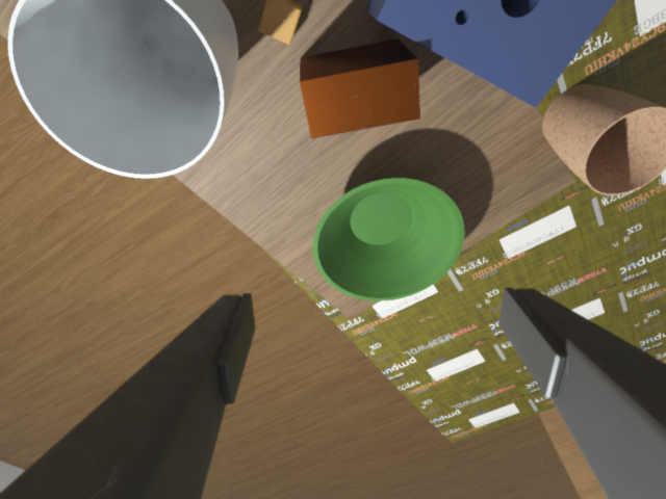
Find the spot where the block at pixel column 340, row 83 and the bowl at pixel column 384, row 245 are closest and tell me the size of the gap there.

about 4.9 centimetres

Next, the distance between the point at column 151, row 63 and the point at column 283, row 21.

about 10.2 centimetres

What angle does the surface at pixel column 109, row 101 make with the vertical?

about 4 deg

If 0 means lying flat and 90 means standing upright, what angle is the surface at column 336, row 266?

about 53 deg

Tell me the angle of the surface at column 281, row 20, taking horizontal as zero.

about 0 deg

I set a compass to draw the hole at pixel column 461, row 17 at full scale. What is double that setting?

about 0.8 centimetres

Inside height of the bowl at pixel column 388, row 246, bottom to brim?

about 4.2 centimetres

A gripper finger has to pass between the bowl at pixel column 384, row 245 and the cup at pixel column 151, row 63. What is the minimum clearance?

about 11.1 centimetres

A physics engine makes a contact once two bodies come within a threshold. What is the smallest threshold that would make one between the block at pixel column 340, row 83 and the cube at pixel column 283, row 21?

about 1.4 centimetres

